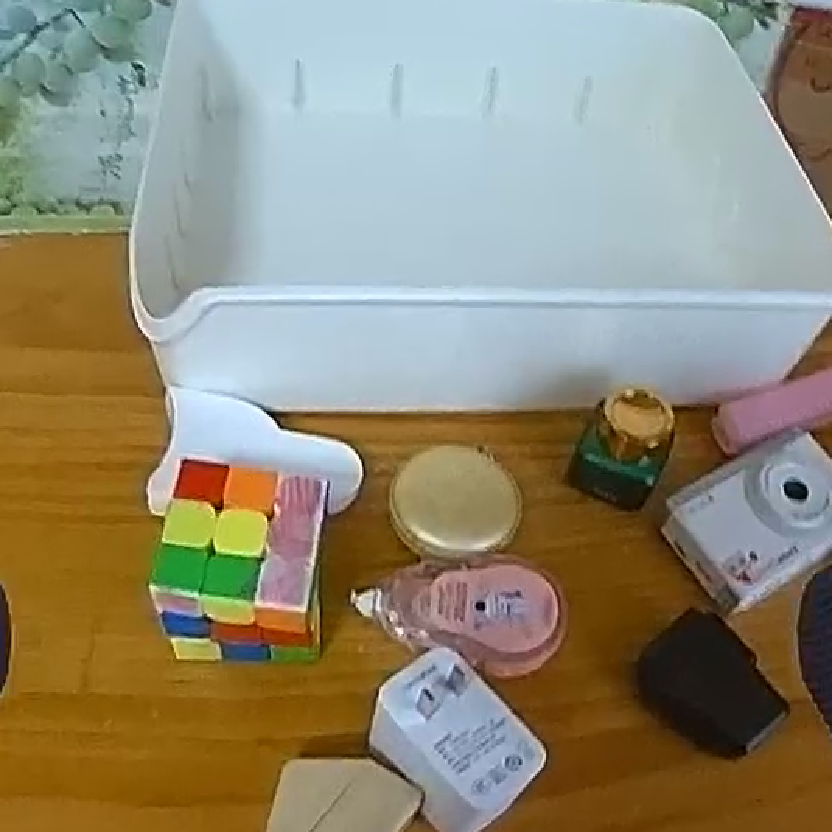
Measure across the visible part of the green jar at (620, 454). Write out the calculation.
True span ≈ 5.0 cm
Edge pixels: (602, 501), (646, 391)
Span in pixels = √((646 − 602)² + (501 − 391)²) = 118 px
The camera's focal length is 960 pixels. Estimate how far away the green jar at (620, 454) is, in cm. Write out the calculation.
Distance = focal length × true span ÷ span in pixels = 960 × 5.0 ÷ 118 = 40.7 cm
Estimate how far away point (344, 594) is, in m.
0.36
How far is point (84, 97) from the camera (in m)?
0.56
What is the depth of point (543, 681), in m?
0.34
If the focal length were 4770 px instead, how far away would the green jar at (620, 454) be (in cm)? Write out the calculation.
Distance = focal length × true span ÷ span in pixels = 4770 × 5.0 ÷ 118 = 202.1 cm
